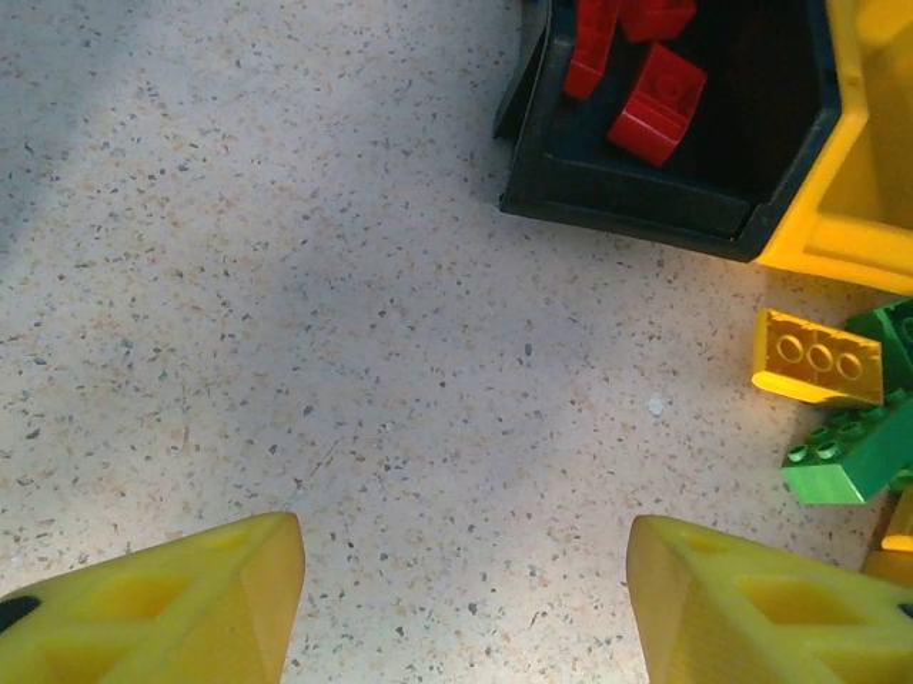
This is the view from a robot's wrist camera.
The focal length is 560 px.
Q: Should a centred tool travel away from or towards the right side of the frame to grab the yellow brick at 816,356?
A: towards
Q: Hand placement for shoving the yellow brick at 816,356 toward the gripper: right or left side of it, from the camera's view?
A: right
